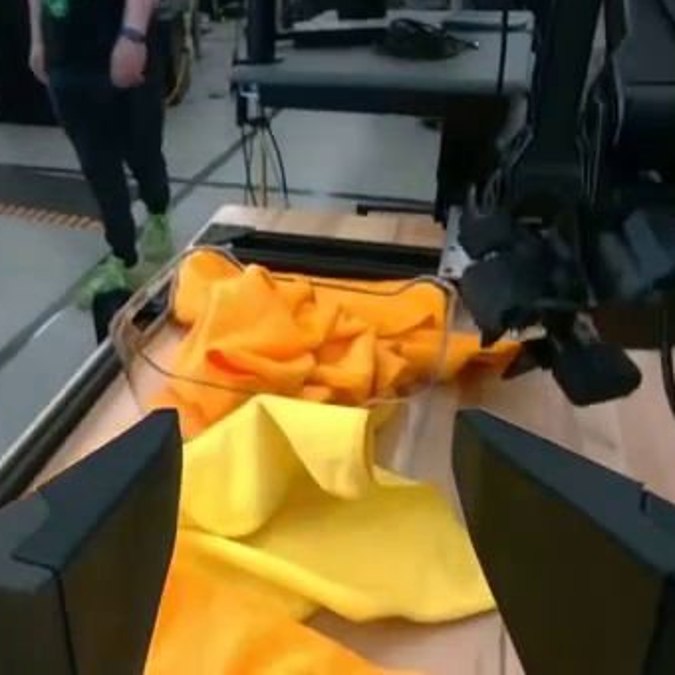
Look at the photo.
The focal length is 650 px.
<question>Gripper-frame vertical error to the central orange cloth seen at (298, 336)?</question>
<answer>13.0 centimeters down.</answer>
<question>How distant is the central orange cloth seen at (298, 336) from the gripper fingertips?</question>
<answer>40.7 centimeters.</answer>
